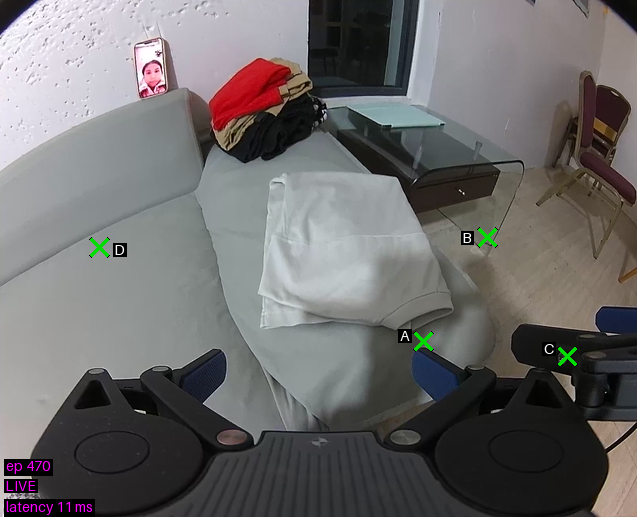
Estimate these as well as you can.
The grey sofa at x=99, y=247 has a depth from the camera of 477 mm.
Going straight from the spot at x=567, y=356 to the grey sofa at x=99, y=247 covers 678 mm.
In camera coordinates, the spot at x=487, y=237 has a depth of 969 mm.
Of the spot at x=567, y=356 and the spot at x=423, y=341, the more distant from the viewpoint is the spot at x=423, y=341.
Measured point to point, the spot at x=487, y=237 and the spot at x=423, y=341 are 875 mm apart.
